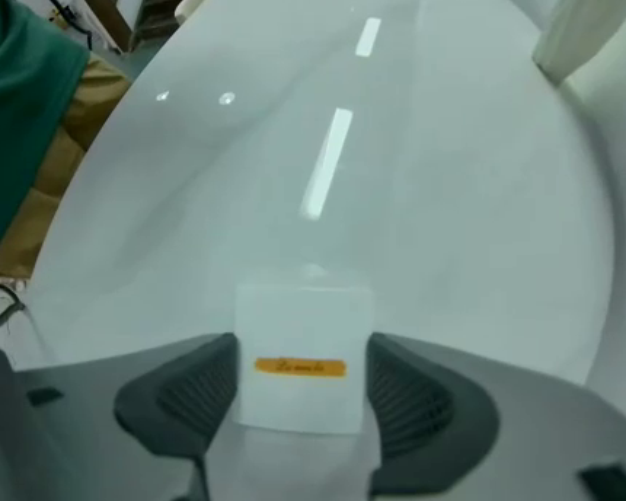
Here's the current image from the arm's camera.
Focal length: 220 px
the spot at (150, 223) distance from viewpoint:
5.1 inches.
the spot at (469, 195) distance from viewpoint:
4.8 inches.
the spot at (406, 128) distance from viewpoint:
5.2 inches.
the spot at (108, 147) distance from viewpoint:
5.6 inches.
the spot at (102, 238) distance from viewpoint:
5.2 inches.
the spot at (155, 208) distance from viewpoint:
5.2 inches.
